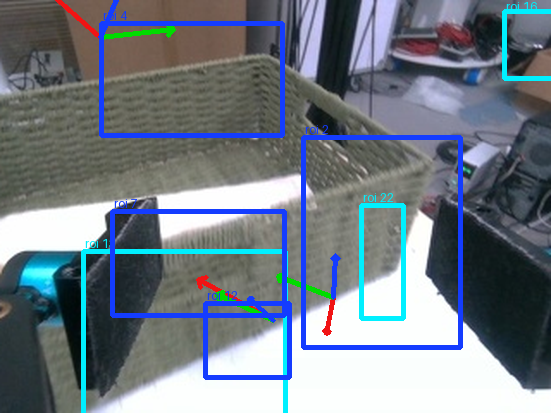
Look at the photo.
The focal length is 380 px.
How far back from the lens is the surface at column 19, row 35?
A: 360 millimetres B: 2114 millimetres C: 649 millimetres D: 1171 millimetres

B

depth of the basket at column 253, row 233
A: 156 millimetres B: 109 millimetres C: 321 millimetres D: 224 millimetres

D

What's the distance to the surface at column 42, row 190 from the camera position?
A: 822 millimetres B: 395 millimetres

B

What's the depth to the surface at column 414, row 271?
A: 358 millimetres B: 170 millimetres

A

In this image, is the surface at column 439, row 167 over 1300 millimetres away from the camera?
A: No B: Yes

B

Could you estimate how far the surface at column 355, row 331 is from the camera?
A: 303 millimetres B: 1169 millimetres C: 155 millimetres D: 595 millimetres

A

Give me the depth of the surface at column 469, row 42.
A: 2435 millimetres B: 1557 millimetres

A

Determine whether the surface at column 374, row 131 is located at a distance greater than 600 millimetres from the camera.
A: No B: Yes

A

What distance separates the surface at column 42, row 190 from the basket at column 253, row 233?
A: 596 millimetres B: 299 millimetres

B

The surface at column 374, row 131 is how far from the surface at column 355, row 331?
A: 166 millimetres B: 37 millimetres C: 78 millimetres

A

